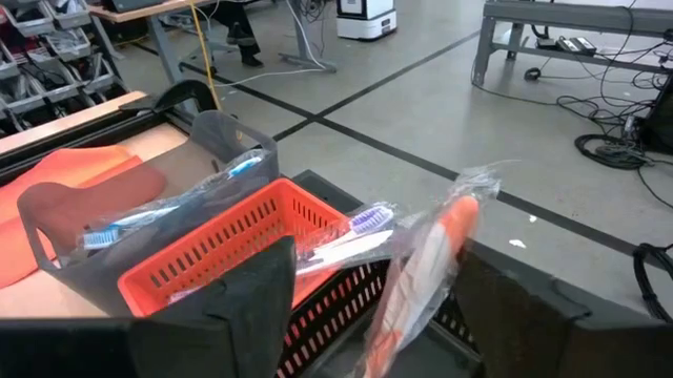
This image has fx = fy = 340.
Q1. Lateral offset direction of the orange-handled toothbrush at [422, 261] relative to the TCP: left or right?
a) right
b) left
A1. a)

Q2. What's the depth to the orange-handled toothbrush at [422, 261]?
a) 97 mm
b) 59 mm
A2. a)

